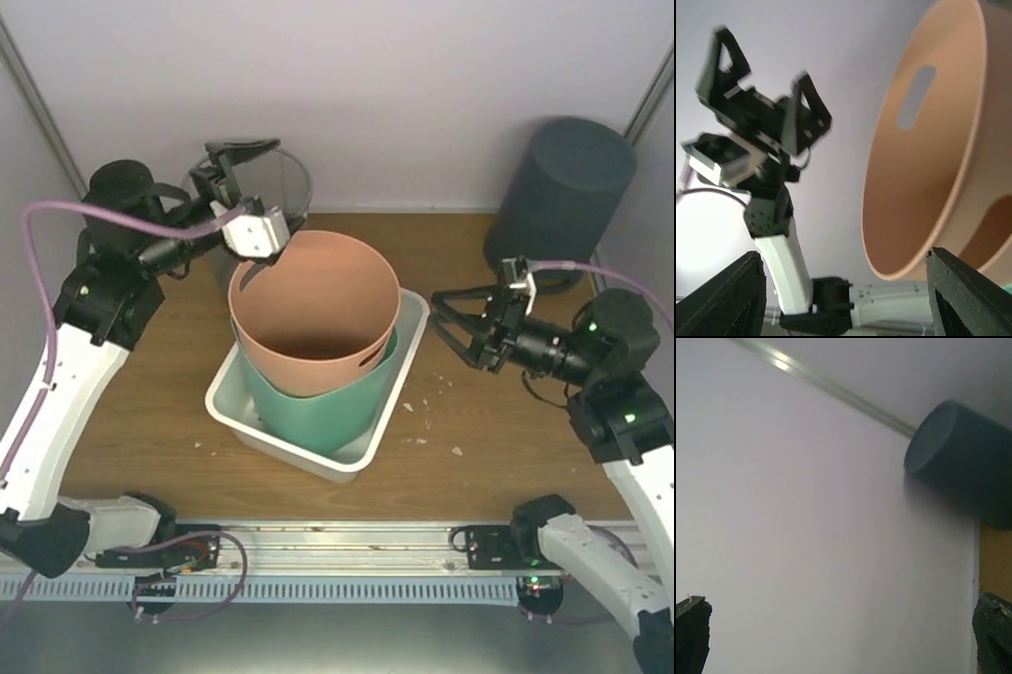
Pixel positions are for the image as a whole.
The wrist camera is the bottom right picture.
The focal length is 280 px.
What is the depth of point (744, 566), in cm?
51.6
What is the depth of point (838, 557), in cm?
59.7
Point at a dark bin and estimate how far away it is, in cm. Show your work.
Position in the image: (981, 466)
Edge pixels: (963, 507), (1005, 427)
Size in pixels = √((1005 − 963)² + (507 − 427)²) = 90 px
Actual size ≈ 19.3 cm
Distance = focal length × actual size / size in pixels = 280 × 19.3 / 90 = 60.0 cm
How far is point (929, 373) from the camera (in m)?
0.688
